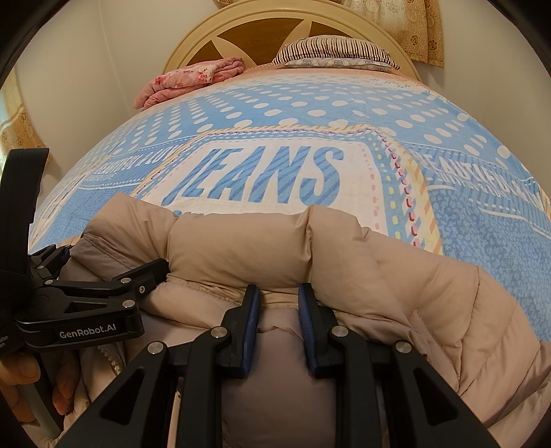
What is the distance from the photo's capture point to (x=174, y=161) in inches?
9.96

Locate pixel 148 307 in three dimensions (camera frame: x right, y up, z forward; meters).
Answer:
(-0.081, -0.044, 0.110)

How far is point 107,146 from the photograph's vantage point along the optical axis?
0.487 metres

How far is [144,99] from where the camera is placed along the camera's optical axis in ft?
2.655

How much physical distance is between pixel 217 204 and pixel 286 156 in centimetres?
8.8

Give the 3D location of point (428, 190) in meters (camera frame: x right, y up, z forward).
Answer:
(0.123, 0.038, 0.139)

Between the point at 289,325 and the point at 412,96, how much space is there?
580 mm

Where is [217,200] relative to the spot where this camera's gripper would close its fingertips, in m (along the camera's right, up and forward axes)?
(-0.054, 0.069, 0.051)

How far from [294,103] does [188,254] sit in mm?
343

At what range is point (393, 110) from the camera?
28.9 cm

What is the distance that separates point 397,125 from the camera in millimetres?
245

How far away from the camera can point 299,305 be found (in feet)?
0.350

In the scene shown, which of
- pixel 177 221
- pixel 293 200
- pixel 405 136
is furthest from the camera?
pixel 405 136

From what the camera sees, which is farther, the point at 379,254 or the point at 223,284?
the point at 223,284

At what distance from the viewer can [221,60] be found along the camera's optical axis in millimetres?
837

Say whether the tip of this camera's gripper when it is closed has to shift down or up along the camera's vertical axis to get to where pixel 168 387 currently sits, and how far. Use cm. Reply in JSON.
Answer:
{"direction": "down", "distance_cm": 1.8}

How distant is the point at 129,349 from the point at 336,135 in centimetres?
28.6

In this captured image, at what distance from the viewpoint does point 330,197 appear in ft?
0.528

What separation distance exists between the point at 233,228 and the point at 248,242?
0.50 inches

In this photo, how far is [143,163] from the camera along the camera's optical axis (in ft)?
0.919

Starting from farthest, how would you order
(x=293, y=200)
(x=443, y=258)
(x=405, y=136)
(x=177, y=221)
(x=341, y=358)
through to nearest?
(x=405, y=136) > (x=293, y=200) > (x=177, y=221) > (x=443, y=258) > (x=341, y=358)

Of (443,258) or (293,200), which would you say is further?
(293,200)

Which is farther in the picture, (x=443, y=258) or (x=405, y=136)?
(x=405, y=136)

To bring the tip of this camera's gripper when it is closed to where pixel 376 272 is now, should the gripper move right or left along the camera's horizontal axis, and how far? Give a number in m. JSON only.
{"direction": "right", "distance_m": 0.043}

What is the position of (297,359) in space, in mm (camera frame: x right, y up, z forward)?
(9, -53, 81)

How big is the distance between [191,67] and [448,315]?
1.214m

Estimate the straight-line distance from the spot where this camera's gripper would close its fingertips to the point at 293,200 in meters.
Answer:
0.075
